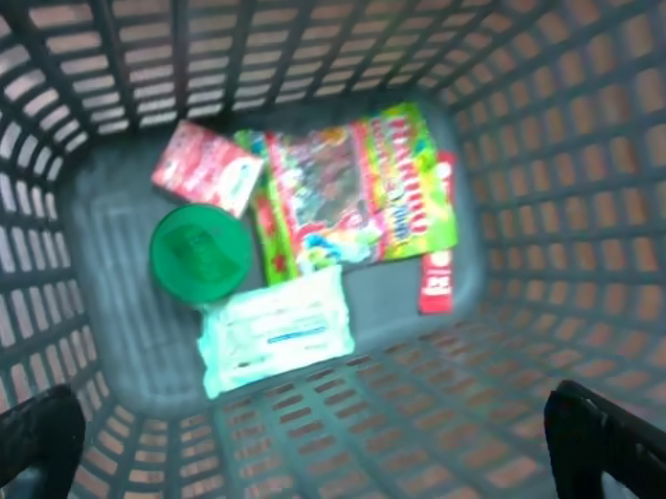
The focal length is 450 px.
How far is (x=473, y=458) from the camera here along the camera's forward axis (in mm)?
240

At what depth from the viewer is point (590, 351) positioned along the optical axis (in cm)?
31.6

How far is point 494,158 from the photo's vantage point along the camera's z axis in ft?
1.351

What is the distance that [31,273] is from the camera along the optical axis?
250mm

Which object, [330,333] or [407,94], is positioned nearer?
[330,333]

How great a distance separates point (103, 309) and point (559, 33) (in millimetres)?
387

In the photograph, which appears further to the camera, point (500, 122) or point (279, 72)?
point (500, 122)

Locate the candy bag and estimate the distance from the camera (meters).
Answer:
(350, 187), 0.387 meters

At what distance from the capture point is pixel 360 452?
25.9 centimetres

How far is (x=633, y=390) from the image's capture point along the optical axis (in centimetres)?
26.7

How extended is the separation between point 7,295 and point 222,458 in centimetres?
15.6

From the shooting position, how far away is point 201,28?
9.63 inches

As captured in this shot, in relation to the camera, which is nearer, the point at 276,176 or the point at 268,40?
the point at 268,40

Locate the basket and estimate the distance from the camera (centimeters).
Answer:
(564, 207), 36.0 centimeters

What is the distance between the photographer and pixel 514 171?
0.397 m

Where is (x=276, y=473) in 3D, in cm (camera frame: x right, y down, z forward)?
(-3.2, 12.7, 25.3)

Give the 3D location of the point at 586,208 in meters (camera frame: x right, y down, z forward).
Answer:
(0.190, -0.031, 0.343)

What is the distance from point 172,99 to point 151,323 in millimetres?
172

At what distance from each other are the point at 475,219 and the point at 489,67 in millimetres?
143
